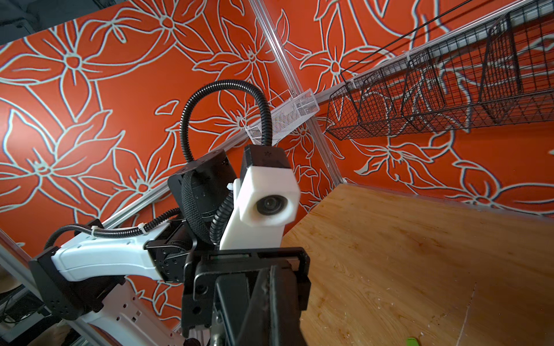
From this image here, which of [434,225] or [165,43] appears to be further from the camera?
[165,43]

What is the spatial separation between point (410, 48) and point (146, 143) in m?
0.780

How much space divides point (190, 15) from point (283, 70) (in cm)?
37.4

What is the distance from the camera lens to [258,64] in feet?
2.554

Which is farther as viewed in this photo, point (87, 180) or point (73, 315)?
point (87, 180)

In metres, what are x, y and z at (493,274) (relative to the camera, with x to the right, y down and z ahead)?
(0.419, 0.185, 0.364)

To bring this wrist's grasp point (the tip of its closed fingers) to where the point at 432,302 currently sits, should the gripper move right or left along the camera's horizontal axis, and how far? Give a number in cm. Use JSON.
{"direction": "right", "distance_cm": 31.5}

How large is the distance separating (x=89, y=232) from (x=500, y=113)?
77.7 centimetres

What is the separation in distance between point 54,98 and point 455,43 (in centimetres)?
98.7

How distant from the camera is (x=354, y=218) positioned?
2.229 ft

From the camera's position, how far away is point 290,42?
741 mm

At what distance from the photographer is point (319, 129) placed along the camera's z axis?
88.3cm

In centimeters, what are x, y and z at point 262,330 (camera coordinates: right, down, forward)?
(-0.3, 4.8, 6.2)

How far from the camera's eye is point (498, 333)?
1.001 feet

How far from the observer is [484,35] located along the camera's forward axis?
0.337 meters

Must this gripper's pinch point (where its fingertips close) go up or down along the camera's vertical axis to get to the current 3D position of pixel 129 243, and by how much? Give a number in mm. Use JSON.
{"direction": "down", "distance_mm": 56}

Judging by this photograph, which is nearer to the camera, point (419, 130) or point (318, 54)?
point (419, 130)

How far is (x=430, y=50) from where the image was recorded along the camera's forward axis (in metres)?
0.407

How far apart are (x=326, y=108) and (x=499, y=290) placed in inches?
24.98

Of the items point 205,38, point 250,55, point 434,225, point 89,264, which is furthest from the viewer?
point 250,55

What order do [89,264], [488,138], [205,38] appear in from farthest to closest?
[205,38] → [488,138] → [89,264]

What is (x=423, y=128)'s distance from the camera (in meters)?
0.512

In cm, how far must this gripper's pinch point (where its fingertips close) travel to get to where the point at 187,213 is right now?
14.0

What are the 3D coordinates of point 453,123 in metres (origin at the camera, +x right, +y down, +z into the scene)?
(0.431, -0.099, 0.457)

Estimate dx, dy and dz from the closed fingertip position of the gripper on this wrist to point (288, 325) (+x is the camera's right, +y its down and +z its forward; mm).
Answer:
(5, -3, -32)

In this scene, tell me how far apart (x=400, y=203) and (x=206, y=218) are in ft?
2.115

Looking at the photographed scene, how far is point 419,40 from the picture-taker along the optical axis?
0.421 meters
